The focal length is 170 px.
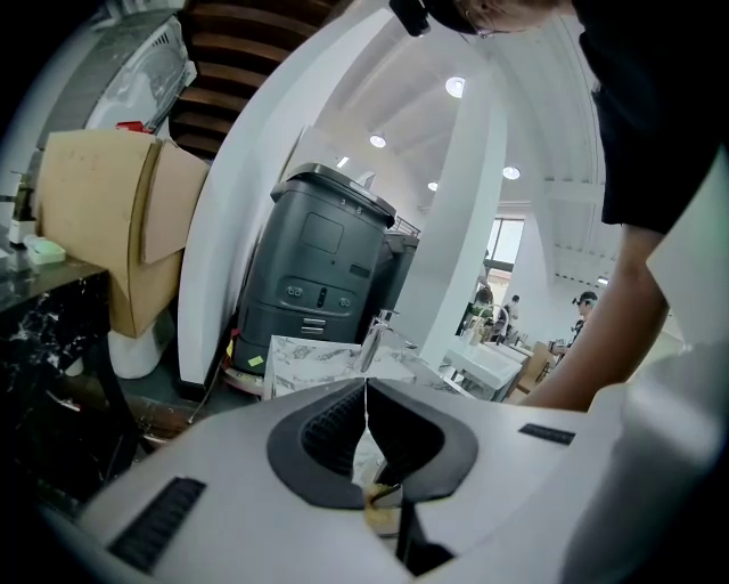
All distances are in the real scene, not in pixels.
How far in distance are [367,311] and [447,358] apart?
1.943 feet

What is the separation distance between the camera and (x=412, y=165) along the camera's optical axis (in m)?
4.802

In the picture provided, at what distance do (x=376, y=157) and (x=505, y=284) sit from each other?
5.555 metres

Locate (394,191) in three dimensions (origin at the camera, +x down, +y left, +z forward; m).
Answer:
(-3.299, -0.976, 4.977)

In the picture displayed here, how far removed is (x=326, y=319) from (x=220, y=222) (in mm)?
541

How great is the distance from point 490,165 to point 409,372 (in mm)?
929

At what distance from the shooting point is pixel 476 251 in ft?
2.112

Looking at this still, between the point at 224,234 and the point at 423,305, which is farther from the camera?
the point at 423,305

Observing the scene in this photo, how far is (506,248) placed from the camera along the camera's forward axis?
455.4cm

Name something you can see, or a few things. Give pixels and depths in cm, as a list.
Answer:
- dark grey machine (319, 267): 67.0 cm

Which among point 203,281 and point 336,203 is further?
point 336,203

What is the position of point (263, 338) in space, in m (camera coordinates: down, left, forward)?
(0.179, 0.409, 0.634)

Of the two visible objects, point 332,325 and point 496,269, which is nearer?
point 332,325

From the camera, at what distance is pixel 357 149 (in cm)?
414.8

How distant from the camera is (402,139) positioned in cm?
406.1

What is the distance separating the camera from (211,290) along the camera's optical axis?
1.603 ft

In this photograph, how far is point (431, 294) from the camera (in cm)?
67.2

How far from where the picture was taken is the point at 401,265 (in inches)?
42.24
